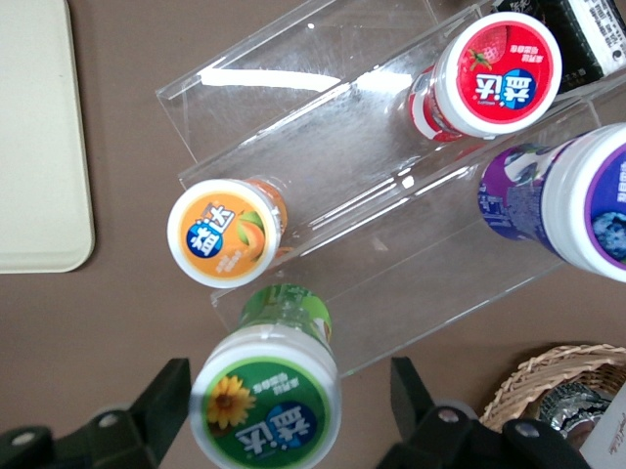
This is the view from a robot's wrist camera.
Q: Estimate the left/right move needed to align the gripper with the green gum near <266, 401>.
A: left: 8 mm
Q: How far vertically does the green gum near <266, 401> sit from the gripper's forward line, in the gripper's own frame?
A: down: 2 mm
